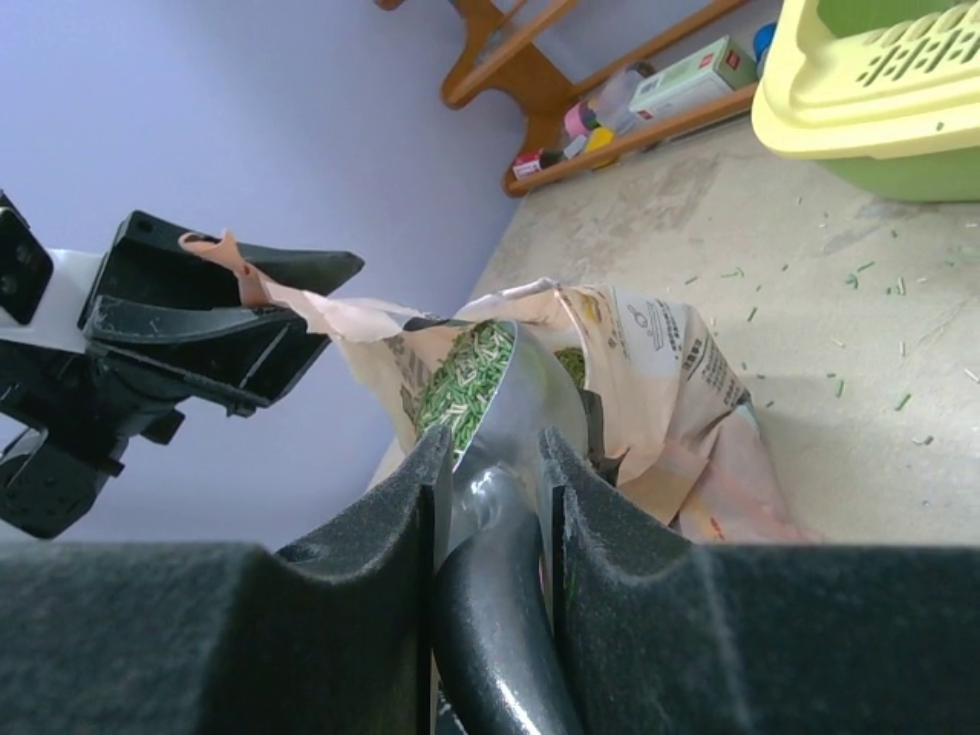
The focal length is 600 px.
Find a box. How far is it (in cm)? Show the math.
Position in the image: (702, 77)
Opposite edges: (634, 111), (748, 54)
Apparent size = √((748 − 634)² + (111 − 54)²) = 127 px
Real size ≈ 11.1 cm
Distance = focal length × real size / apparent size = 600 × 11.1 / 127 = 52.4 cm
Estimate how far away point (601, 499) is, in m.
0.098
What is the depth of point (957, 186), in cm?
28.5
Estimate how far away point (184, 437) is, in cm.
72.5
